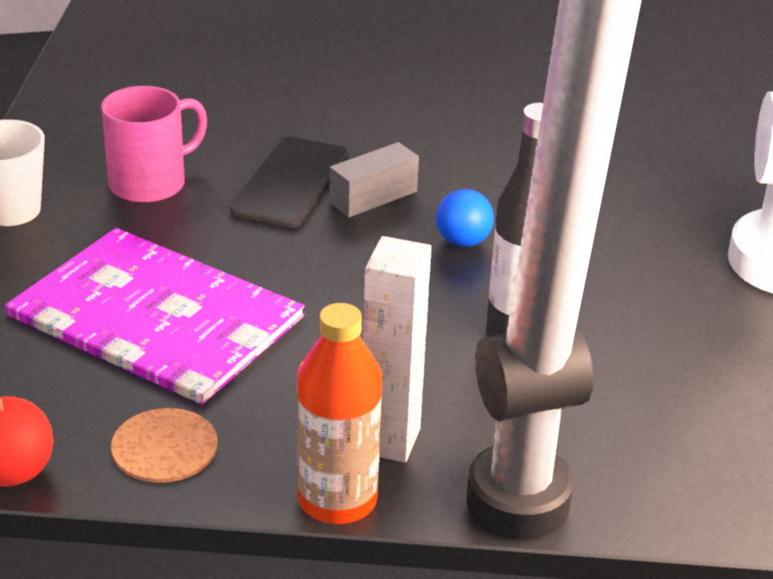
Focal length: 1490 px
1. How far back from the lens is the box near x=398, y=337? Round it.
115cm
2. From where this photo was taken, how far away is point x=364, y=442? Round it.
112cm
3. Find the depth of the ball near x=465, y=218. Round it.
144cm
4. Is the book near x=157, y=314 further away from the camera than point x=18, y=494? (Y/N)
Y
5. In the actual world, point x=187, y=380 is how far from the ball near x=465, y=218? Round it.
33cm
